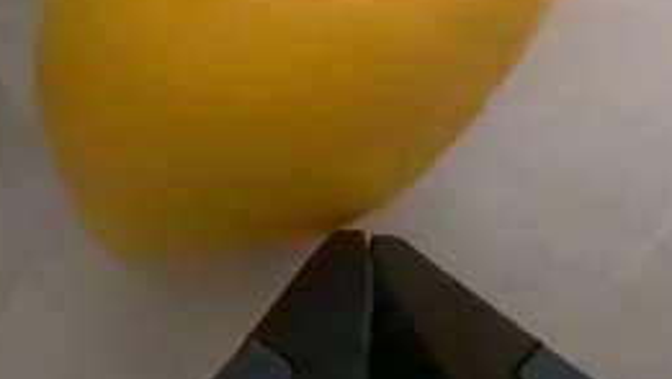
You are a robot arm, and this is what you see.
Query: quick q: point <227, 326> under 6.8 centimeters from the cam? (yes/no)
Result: No.
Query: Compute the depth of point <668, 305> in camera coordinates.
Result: 13.0 centimeters.
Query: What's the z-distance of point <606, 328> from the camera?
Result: 13.0 centimeters.
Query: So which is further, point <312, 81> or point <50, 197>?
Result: Point <50, 197>.
